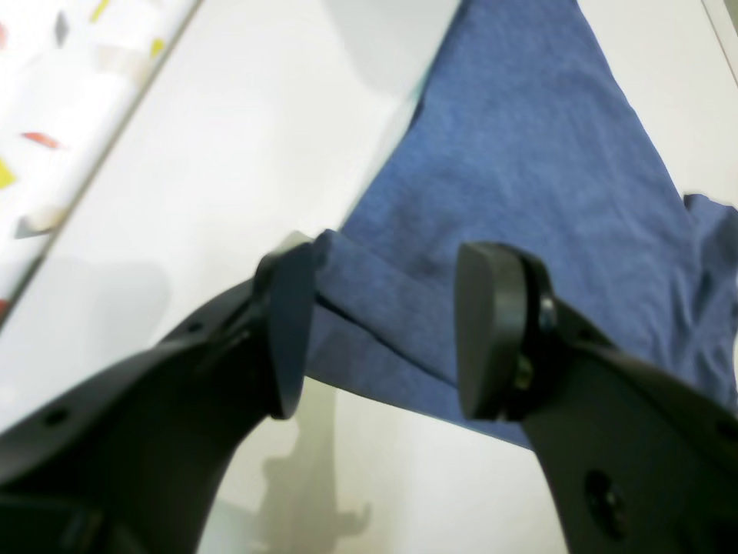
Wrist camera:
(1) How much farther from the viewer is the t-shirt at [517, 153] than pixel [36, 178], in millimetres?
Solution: 153 millimetres.
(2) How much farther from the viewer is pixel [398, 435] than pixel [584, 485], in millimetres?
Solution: 201 millimetres.
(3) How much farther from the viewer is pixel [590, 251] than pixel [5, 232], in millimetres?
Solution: 212 millimetres.
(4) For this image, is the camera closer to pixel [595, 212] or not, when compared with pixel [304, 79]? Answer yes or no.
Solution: No.
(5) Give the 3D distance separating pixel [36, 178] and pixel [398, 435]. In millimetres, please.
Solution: 228 millimetres.
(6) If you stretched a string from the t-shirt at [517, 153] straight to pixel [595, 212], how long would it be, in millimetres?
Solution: 113 millimetres.
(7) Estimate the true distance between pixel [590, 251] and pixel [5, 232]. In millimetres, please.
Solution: 385 millimetres.
